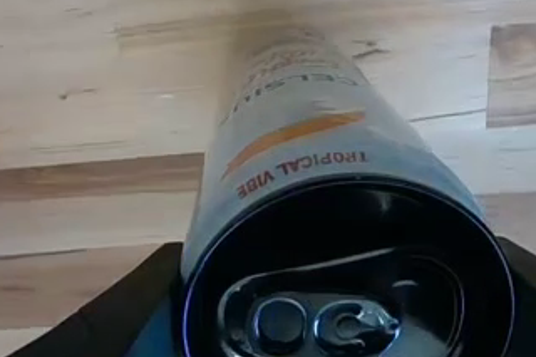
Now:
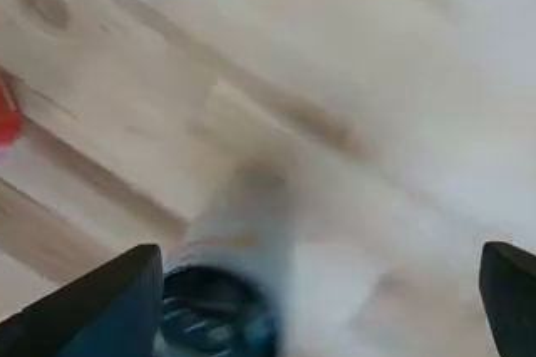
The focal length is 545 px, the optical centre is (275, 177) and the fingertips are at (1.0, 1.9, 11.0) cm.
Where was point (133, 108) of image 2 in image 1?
[44, 70]
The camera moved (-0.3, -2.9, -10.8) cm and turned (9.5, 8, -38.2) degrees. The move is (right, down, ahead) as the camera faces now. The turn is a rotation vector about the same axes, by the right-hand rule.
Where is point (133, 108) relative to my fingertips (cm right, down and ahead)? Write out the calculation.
In image 1: (44, 70)
Lens distortion: small
Corrected for the turn = (44, 70) rotated by (-9.5, -8, 38.2) degrees = (58, 6)
Parallax in y = 6 − 108 = -102 px
Pixels from centre = 6 − 177 = -171 px
Depth = (focal length × move down − pixels from centre × move ahead) ÷ parallax = (545 × (-2.9) − (-171) × (-10.8)) ÷ (-102) = (-1580.5 − 1846.8) ÷ (-102) = -3427.3 ÷ (-102) = 33.6 cm
Right of the camera = (x − centre x) × depth ÷ focal length = (133 − 275) × 33.6 ÷ 545 = -8.8 cm
Down from the camera = (y − centre y) × depth ÷ focal length = (108 − 177) × 33.6 ÷ 545 = -4.3 cm
Offset = (right, down, depth) − fingertips = (-8.8, -4.3, 33.6) − (1.0, 1.9, 11.0) = (-9.8, -6.2, 22.6) cm
Between the fingers? no
